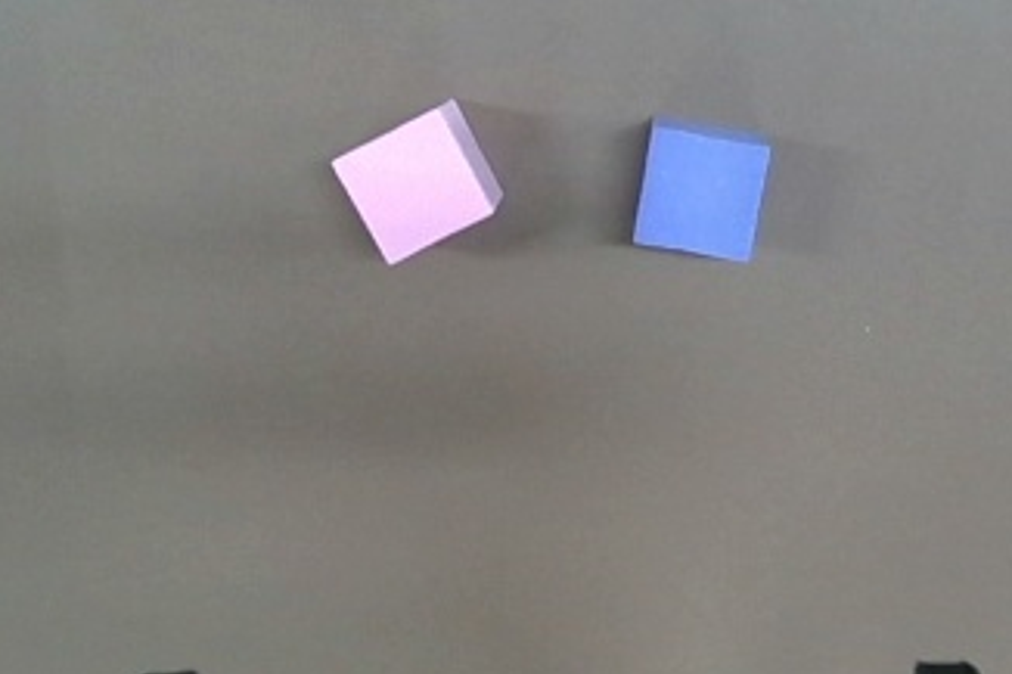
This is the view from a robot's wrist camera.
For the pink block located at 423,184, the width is 6.6 cm.
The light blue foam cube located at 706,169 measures 6.0 cm across.
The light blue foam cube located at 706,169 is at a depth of 59.9 cm.
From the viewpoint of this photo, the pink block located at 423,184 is 59.8 cm away.
